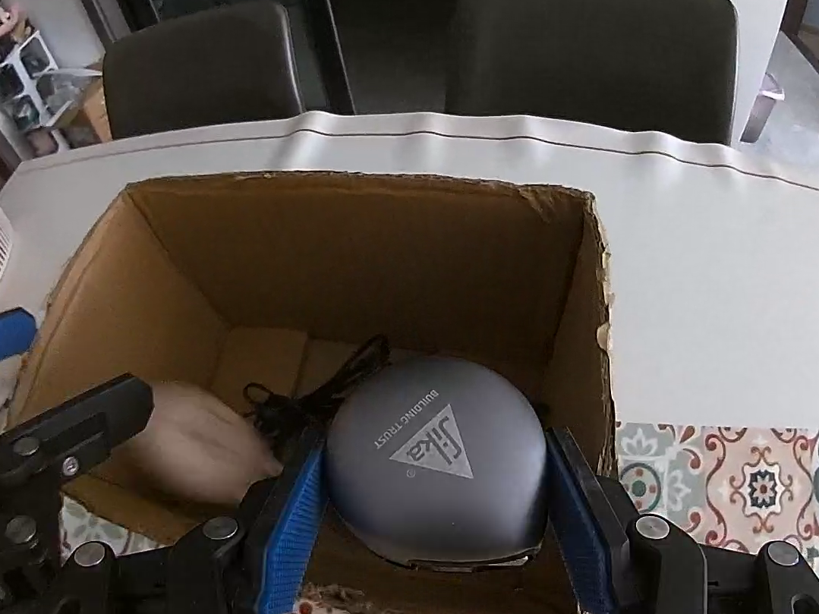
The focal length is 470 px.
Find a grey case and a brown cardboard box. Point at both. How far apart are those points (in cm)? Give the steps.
Grey case: at (434, 450), depth: about 9.8 cm
Brown cardboard box: at (223, 282), depth: about 26.0 cm
Offset across the image: about 13.6 cm
Depth offset = 26.0 - 9.8 = 16.2 cm
Distance = sqrt(offset across the image^2 + depth offset^2) = sqrt(13.6^2 + 16.2^2) = 21.2 cm
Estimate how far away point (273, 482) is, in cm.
9.4
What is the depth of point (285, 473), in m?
0.096
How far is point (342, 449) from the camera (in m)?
0.104
